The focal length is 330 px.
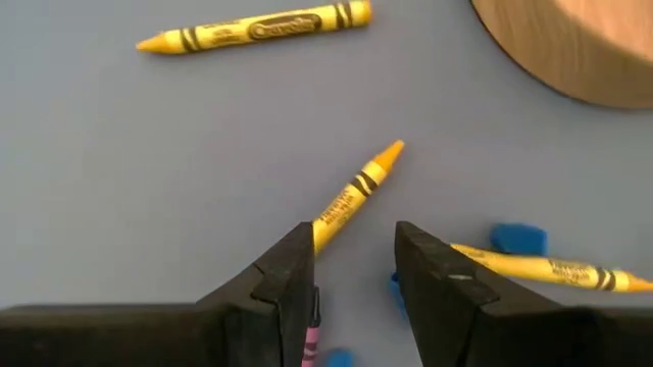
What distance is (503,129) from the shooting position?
0.13 meters

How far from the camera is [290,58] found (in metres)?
0.14

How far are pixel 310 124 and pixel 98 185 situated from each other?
0.09 m

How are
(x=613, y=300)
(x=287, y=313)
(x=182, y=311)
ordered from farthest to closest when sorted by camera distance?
(x=613, y=300) > (x=287, y=313) > (x=182, y=311)

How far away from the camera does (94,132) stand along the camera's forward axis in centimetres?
13.3

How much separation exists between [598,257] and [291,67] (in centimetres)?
14.1

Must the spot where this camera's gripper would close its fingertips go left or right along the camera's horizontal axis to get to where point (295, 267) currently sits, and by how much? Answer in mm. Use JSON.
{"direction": "left", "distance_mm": 17}

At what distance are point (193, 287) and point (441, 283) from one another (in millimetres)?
95

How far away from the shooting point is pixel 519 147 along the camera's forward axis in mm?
131

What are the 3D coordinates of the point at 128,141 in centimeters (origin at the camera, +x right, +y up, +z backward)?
(-7.9, 1.6, -13.2)

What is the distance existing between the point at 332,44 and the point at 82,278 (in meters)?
0.14

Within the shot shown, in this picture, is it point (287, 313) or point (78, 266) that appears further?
point (78, 266)

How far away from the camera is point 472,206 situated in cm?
12.9

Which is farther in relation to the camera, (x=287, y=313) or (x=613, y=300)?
(x=613, y=300)

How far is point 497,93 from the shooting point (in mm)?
133

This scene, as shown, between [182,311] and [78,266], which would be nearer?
[182,311]

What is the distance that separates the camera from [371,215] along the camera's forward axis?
0.13m

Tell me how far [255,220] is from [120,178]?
5.6 centimetres

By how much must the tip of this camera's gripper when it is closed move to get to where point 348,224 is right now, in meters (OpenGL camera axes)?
(-0.002, 0.002, -0.020)

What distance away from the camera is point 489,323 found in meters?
0.06

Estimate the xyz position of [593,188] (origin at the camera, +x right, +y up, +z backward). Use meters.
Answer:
(0.105, -0.003, -0.130)

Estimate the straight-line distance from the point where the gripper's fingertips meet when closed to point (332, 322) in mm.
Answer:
40

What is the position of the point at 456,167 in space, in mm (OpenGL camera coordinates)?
(52, 5, -131)

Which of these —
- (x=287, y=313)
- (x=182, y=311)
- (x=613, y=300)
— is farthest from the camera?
(x=613, y=300)

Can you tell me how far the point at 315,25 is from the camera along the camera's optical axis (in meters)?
0.13

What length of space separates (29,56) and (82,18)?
0.03 meters

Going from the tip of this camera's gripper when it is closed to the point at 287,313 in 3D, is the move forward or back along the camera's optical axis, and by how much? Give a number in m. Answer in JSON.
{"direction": "back", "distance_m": 0.044}
